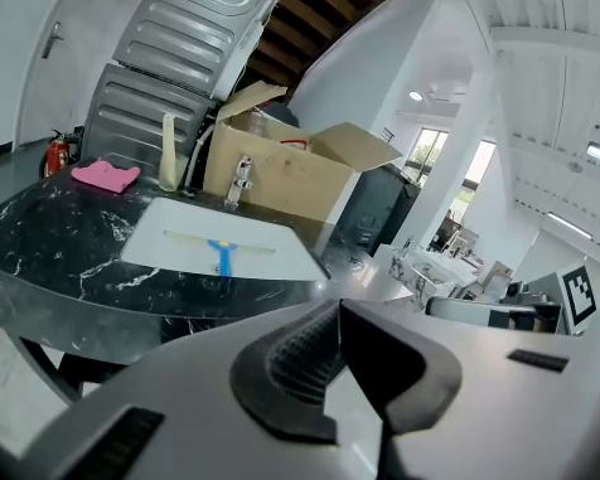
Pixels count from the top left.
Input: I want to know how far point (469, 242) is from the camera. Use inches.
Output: Approximately 166.5 inches.
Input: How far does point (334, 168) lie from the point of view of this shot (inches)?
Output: Close to 27.2 inches.
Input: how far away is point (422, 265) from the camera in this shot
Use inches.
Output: Close to 48.9 inches.
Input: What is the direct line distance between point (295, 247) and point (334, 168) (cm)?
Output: 34.5 centimetres
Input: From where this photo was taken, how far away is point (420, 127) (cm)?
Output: That's 390.1 centimetres.
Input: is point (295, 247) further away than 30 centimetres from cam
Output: Yes.
